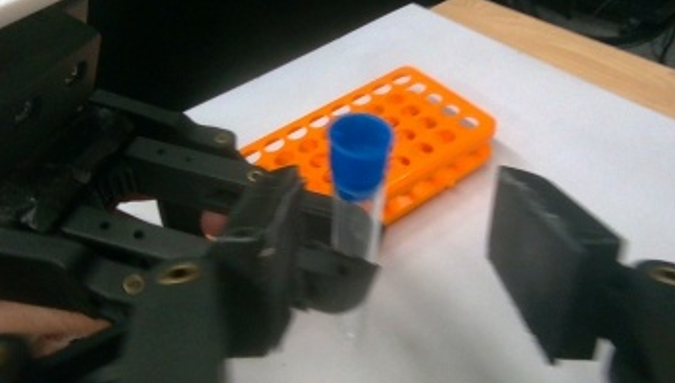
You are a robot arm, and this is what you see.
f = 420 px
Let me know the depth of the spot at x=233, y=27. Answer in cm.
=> 92.3 cm from the camera.
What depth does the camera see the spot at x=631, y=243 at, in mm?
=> Its depth is about 282 mm.
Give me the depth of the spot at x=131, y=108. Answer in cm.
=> I'd say 16.2 cm.
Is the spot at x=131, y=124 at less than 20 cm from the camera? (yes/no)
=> yes
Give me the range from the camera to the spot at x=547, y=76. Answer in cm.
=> Close to 41.9 cm.
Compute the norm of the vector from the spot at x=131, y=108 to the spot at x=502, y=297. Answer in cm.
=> Straight line: 24.6 cm.
